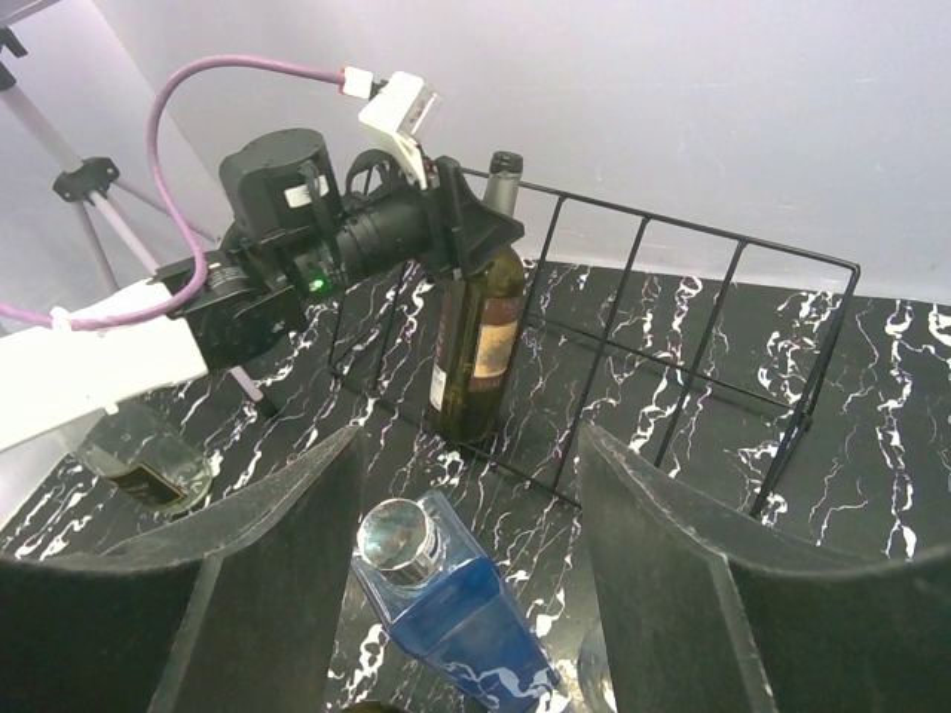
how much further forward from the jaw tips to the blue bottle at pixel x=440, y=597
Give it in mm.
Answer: 12 mm
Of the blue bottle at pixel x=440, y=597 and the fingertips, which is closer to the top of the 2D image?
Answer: the fingertips
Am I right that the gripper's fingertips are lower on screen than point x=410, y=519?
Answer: no
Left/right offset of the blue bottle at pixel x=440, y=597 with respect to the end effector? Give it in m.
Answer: 0.015 m to the left
